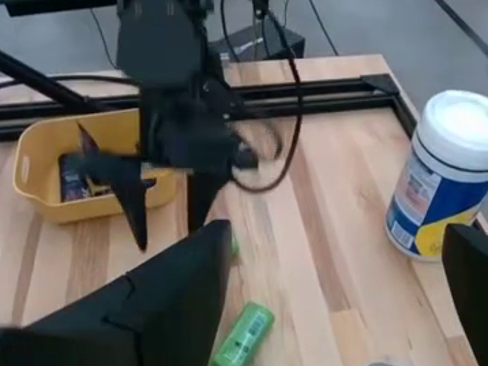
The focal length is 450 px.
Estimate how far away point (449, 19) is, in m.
3.182
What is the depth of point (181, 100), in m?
0.403
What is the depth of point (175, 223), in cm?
62.5
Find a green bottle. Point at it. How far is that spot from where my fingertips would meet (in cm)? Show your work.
Where the fingertips would meet: pixel (341, 243), depth ≈ 10.9 cm
Green bottle: pixel (231, 361), depth ≈ 47.2 cm
Forward = object depth − fingertip depth = 47.2 − 10.9 = 36.3 cm
Right of the fingertips ≈ -8.2 cm
Down from the fingertips ≈ 18.7 cm
Distance = √(forward² + right² + down²) = √(36.3² + (-8.2)² + 18.7²) = 41.6 cm
